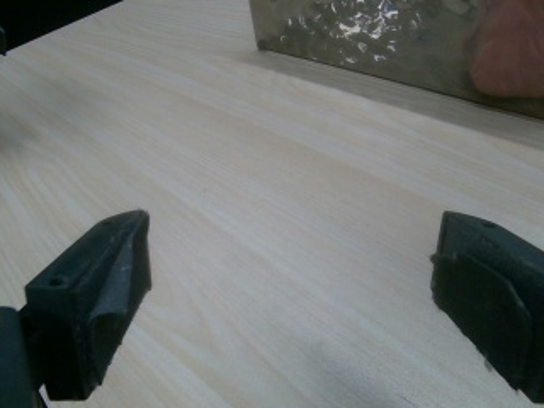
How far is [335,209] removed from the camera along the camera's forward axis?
0.666 feet

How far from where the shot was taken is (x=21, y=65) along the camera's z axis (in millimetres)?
410

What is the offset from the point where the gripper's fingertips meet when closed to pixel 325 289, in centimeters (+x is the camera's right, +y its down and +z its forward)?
(2.0, 3.3, 5.8)

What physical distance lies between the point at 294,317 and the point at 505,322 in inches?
3.93

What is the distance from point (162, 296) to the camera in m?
0.178

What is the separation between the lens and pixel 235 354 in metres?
0.155

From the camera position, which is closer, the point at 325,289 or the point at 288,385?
the point at 288,385

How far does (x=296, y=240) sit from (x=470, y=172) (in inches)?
4.14

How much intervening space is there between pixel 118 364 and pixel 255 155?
14.5 centimetres

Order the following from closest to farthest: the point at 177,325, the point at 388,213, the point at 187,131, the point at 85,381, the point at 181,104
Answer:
1. the point at 85,381
2. the point at 177,325
3. the point at 388,213
4. the point at 187,131
5. the point at 181,104

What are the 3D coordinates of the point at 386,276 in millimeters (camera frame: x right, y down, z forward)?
(52, 33, 172)

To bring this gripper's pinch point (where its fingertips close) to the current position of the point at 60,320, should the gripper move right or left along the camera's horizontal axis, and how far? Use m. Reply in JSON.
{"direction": "left", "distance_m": 0.041}

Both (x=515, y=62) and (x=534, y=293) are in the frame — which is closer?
(x=534, y=293)

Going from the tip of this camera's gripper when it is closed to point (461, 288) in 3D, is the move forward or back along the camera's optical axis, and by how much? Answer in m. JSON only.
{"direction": "back", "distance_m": 0.025}

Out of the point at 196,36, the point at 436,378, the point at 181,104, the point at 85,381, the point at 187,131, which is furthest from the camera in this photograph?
the point at 196,36

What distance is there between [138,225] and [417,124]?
20.8 cm

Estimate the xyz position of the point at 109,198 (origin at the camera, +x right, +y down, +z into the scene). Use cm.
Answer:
(-10.4, -0.4, 23.3)

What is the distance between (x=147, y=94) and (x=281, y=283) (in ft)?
0.747

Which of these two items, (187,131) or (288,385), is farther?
(187,131)

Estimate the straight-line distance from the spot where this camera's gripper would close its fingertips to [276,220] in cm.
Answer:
9.0

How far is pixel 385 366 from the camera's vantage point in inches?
5.71

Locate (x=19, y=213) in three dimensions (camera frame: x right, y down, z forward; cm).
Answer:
(-16.6, 0.6, 23.4)

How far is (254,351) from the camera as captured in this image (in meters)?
0.155

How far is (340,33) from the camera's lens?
0.904 feet

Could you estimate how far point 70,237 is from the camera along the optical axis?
214mm

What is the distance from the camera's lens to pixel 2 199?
24.7 centimetres

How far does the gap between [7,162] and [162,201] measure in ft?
0.498
